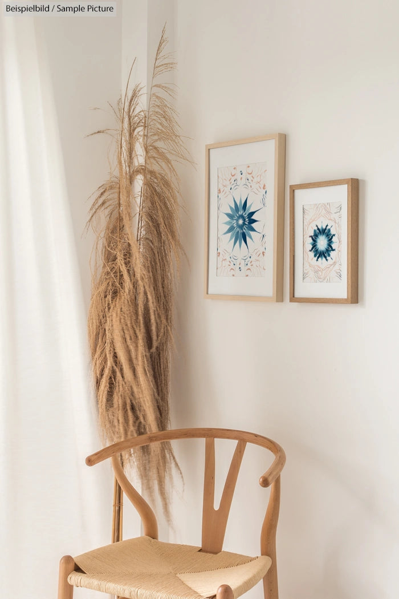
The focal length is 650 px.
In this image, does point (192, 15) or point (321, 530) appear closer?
point (321, 530)

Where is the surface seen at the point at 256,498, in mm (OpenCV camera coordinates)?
(184, 644, 2109)

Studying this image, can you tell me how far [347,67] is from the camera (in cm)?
186

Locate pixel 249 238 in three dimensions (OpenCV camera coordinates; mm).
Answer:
(161, -198, 2105)

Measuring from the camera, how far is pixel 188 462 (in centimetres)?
232

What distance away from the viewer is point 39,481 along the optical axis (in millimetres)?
1995

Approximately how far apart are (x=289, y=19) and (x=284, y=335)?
98 centimetres

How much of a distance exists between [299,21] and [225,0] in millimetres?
348

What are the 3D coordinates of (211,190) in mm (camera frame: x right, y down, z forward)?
(42, -369, 2215)

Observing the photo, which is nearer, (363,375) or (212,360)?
(363,375)

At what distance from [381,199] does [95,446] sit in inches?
46.4

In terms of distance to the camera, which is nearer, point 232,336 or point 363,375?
point 363,375

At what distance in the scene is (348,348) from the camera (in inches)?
73.3

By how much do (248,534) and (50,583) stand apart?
2.10ft

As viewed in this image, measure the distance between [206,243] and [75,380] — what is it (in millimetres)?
631

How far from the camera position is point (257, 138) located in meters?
2.06

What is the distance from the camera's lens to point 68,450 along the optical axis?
2074 millimetres

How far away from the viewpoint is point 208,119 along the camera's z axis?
225 centimetres

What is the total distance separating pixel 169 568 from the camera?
1.78 meters

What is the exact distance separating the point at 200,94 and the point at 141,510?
1.40 meters

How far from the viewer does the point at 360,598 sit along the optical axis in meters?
1.84
